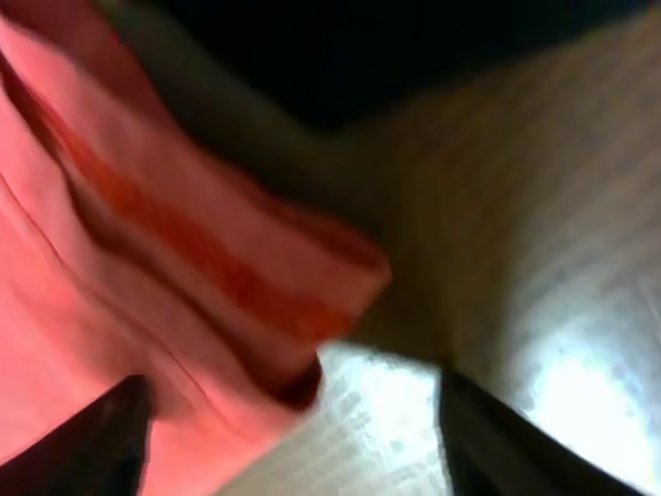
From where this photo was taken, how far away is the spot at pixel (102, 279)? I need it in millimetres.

97 millimetres from the camera.

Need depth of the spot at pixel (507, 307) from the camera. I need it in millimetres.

91 millimetres or so.

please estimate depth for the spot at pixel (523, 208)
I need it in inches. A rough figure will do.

I'd say 3 inches.

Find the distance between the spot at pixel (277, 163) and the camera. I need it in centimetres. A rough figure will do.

It's 9 centimetres away.

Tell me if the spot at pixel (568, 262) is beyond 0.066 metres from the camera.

yes

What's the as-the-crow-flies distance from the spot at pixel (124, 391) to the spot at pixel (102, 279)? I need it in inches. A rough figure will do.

approx 1 inch

